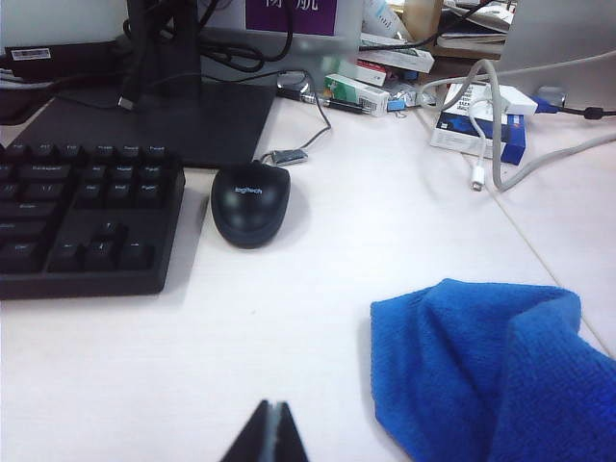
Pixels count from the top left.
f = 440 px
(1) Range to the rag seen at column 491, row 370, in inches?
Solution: around 8.8 in
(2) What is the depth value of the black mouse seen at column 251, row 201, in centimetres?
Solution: around 32.3 cm
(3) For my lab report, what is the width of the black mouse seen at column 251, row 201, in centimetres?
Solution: around 5.7 cm
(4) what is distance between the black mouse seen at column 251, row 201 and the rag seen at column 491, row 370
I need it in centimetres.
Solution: around 19.3 cm
